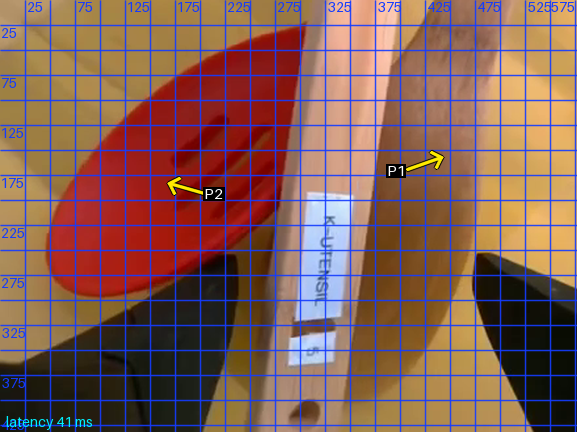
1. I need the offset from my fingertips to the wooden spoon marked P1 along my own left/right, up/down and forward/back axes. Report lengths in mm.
23 mm to the right, 24 mm up, 21 mm forward
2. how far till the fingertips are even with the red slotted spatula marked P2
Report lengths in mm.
Approximately 16 mm
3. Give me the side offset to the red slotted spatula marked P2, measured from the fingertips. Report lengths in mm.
53 mm to the left
